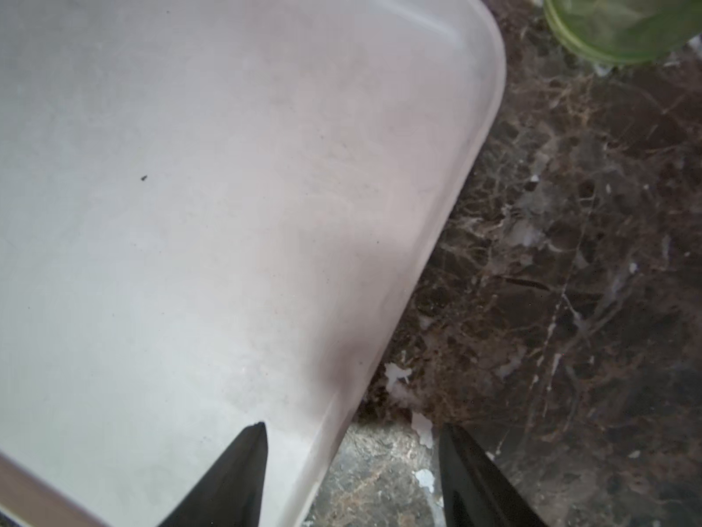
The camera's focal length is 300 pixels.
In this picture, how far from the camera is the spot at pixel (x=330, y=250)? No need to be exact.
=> Roughly 128 millimetres from the viewpoint.
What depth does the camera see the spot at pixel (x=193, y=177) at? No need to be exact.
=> 135 millimetres, roughly.
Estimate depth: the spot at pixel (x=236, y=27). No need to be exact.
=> It's roughly 133 millimetres from the lens.
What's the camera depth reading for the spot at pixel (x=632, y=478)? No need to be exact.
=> Close to 116 millimetres.
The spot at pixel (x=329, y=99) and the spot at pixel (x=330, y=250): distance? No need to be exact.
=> 61 millimetres or so.
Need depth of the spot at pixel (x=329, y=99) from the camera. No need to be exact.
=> Roughly 128 millimetres from the viewpoint.
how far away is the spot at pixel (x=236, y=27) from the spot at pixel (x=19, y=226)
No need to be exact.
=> About 139 millimetres, straight-line.
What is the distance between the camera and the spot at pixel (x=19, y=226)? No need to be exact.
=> 145 millimetres.
